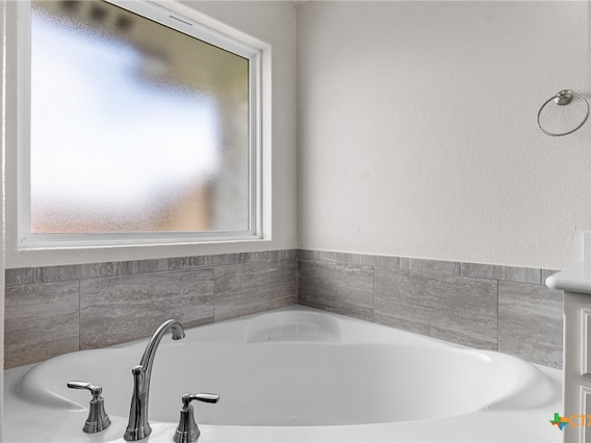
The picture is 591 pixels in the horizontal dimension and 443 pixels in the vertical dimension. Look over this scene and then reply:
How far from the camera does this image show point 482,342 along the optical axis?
163cm

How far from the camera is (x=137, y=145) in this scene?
1852 mm

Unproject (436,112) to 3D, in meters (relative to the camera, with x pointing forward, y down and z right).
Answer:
(1.78, -0.51, 0.66)

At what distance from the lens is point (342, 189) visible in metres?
2.18

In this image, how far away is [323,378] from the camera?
1.82 meters

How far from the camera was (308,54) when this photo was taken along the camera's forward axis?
2348 millimetres

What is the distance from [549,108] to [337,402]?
5.09ft

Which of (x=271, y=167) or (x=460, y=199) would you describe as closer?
(x=460, y=199)

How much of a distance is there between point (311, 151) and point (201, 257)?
929mm

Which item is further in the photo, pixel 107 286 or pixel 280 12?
pixel 280 12

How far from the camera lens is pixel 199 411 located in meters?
1.72

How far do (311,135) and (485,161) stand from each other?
1.05 meters

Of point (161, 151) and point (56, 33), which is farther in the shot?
point (161, 151)

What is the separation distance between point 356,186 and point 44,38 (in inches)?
60.6

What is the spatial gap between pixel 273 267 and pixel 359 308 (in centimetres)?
55

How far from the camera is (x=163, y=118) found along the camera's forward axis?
1.95 m

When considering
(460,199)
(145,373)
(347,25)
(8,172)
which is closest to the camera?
(145,373)

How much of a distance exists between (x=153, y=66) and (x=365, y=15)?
3.74ft

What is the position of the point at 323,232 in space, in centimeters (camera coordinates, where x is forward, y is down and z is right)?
(229, 6, 17)

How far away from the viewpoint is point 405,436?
936 millimetres

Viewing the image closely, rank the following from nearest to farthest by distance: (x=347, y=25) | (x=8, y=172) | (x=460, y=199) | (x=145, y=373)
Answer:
(x=145, y=373)
(x=8, y=172)
(x=460, y=199)
(x=347, y=25)

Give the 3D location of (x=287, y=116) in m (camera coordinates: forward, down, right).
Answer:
(2.38, -0.65, -0.05)

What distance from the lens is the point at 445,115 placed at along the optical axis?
1.74m
